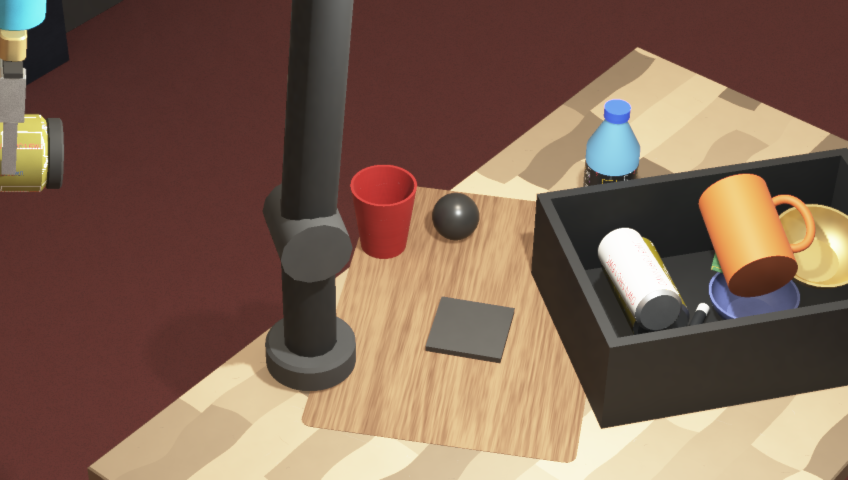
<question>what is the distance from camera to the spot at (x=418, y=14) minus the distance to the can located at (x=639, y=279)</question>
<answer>5.7ft</answer>
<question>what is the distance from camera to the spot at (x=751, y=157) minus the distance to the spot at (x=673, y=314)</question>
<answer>1.2ft</answer>
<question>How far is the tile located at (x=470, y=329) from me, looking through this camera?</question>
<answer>7.0ft</answer>
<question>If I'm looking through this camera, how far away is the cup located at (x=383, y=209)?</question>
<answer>7.1ft</answer>
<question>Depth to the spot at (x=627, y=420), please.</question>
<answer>6.7ft</answer>
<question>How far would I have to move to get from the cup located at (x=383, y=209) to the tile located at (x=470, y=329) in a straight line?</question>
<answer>0.6ft</answer>
